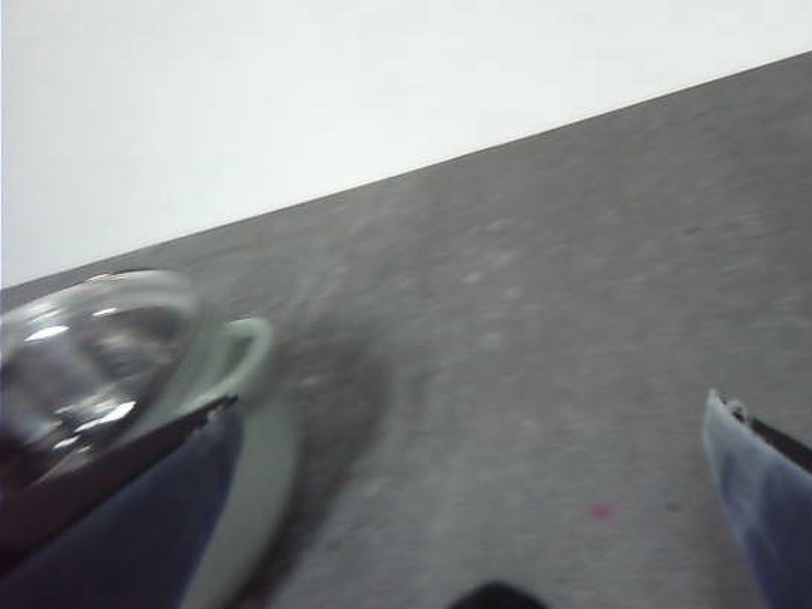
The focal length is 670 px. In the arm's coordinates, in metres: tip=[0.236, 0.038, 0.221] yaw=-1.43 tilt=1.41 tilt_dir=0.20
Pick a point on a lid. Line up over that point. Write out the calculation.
Lid: at (94, 349)
Going straight down, the gripper lands: below the picture
Gap right in the picture ≈ -0.313 m
Gap up in the picture ≈ 0.270 m
Picture right, in the arm's axes = (cos(yaw), sin(yaw)) = (cos(-1.43), sin(-1.43)) = (0.140, -0.990)
Picture up, in the arm's axes = (-sin(yaw), cos(yaw)) = (0.990, 0.140)
Move = gap right × picture right + gap up × picture up = -0.313 × (0.140, -0.990) + 0.270 × (0.990, 0.140) = (0.223, 0.348) m
Goal = tip + move = (0.236, 0.038) + (0.223, 0.348) = (0.459, 0.386) m
Length of the move = √(0.223² + 0.348²) = 0.413 m
Already lined up (within 0.02 m)? 0.413 ≥ 0.02, so no
